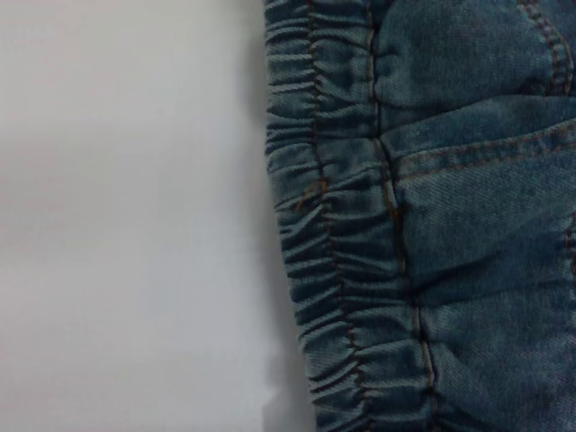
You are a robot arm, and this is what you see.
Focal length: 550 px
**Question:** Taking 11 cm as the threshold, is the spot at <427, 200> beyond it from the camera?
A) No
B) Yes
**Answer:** B

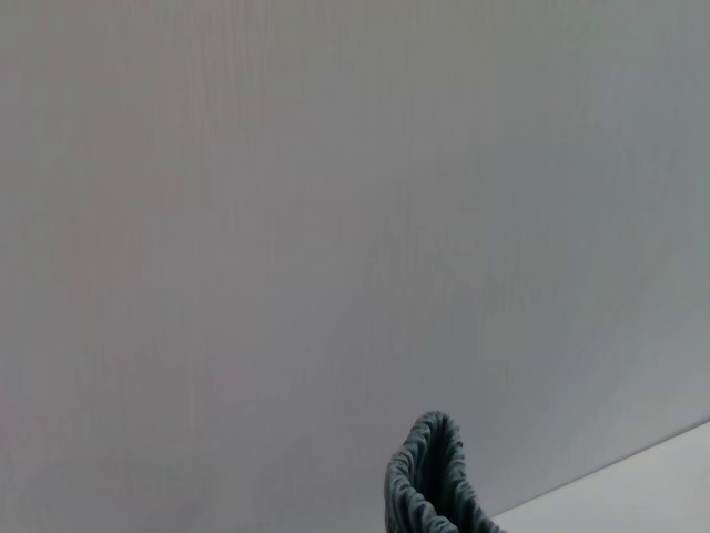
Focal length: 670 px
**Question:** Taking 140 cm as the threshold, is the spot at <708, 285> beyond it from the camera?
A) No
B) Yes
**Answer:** A

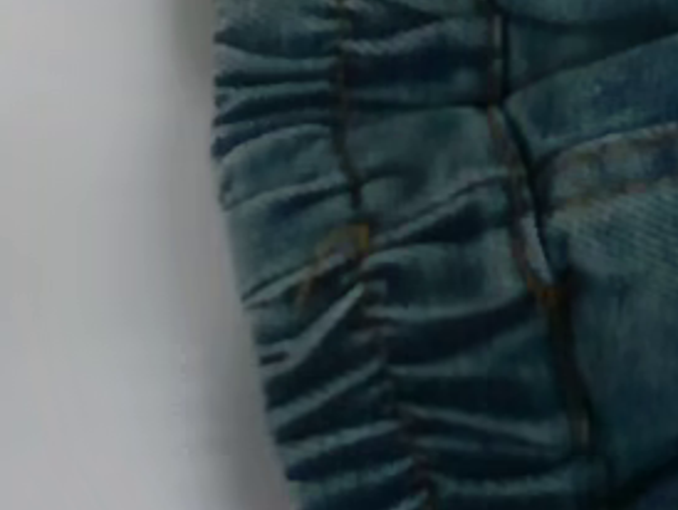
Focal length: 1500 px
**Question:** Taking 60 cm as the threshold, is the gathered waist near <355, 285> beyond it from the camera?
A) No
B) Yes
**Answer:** A

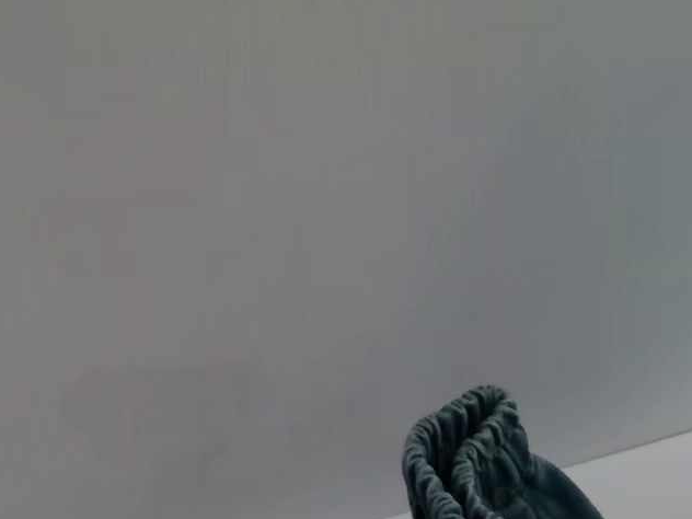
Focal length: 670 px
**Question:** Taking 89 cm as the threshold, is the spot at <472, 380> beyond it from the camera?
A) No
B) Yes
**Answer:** A

